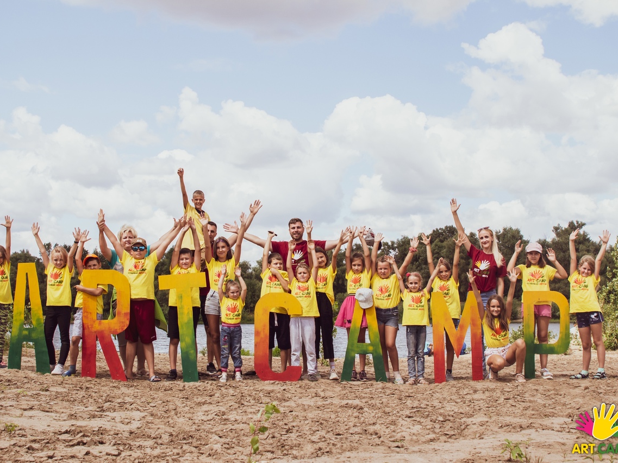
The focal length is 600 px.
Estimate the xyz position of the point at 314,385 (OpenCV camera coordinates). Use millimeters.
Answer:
(86, 2225, 8690)

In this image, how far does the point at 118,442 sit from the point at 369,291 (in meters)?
4.57

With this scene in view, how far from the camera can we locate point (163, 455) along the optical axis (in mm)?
5105

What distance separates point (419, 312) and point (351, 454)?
403 cm

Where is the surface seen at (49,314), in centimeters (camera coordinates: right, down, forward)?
(-396, 127, 912)

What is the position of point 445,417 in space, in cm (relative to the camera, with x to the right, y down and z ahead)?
(149, 203, 660)

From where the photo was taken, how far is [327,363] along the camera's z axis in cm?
1224

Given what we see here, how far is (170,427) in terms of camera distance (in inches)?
239

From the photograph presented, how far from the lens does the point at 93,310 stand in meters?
9.06

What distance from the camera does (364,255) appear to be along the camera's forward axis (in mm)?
9547

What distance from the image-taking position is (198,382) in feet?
29.2

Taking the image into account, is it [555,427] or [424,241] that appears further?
[424,241]

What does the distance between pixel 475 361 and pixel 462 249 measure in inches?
1313

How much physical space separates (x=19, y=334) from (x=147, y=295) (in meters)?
2.20

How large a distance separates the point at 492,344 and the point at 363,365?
6.64ft

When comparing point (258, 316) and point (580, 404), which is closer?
point (580, 404)

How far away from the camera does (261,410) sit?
21.7ft

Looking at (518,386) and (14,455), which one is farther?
(518,386)

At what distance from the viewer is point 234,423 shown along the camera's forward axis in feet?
20.5

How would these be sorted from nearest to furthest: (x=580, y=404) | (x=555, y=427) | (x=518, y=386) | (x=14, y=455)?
(x=14, y=455)
(x=555, y=427)
(x=580, y=404)
(x=518, y=386)

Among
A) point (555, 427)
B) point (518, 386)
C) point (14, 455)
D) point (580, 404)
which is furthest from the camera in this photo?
point (518, 386)

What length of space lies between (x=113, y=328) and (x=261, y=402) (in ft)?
9.22

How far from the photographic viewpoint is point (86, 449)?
16.9 ft
